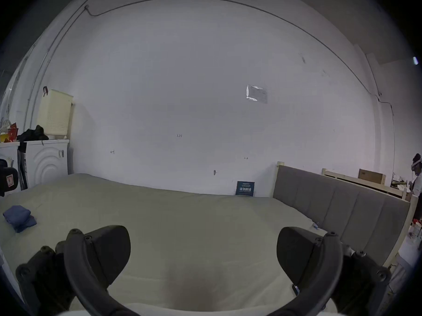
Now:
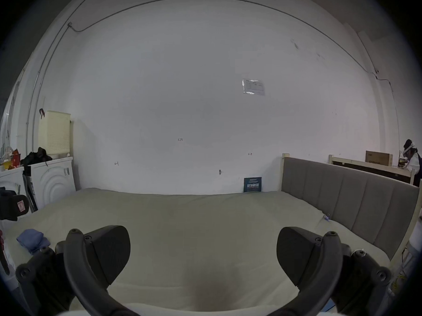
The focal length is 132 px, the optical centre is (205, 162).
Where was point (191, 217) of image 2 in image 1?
[182, 213]
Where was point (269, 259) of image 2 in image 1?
[259, 259]
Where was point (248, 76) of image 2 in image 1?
[253, 83]
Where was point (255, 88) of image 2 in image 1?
[258, 95]
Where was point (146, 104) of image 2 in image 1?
[150, 96]
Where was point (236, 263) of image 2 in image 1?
[226, 261]
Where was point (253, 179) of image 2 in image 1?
[246, 184]
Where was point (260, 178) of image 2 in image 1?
[252, 183]
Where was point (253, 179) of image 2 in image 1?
[246, 183]
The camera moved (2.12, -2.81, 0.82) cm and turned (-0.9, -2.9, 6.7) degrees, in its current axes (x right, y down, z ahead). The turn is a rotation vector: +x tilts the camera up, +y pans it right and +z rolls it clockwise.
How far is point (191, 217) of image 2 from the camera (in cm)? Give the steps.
Match in image 1: (182, 213)
Lens distortion: small
Corrected for the turn = (182, 213) rotated by (0.9, 2.9, -6.7) degrees = (195, 212)
Disparity in y = 212 - 217 = -5 px, too small to triangulate
Depth by eye ≈ 71.0 cm
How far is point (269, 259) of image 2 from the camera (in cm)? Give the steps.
Match in image 1: (259, 259)
Lens distortion: too large to triangulate
Depth by eye ≈ 35.9 cm
